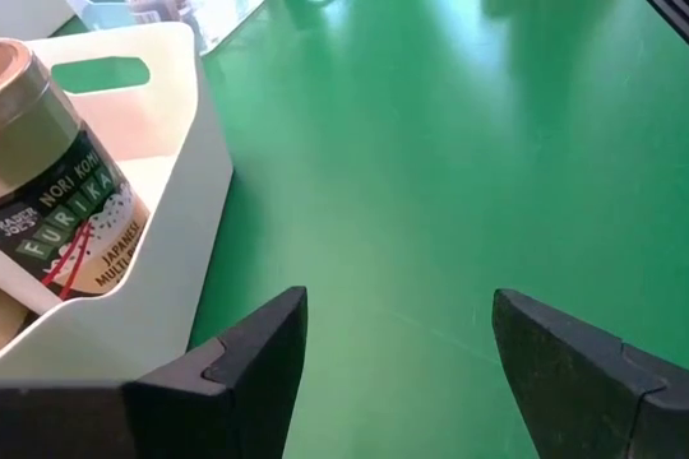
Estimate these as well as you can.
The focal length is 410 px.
To center the gripper on the Furikake jar seen at (x=35, y=191), go left or right?
For the Furikake jar seen at (x=35, y=191), it's left.
Would the gripper still be short of the Furikake jar seen at (x=35, y=191) after advancing 3 cm in the direction it points? Return a boolean.
false
Should the gripper go up or down in the onboard camera view so it's aimed squarely at the Furikake jar seen at (x=35, y=191)?
I'd say up.
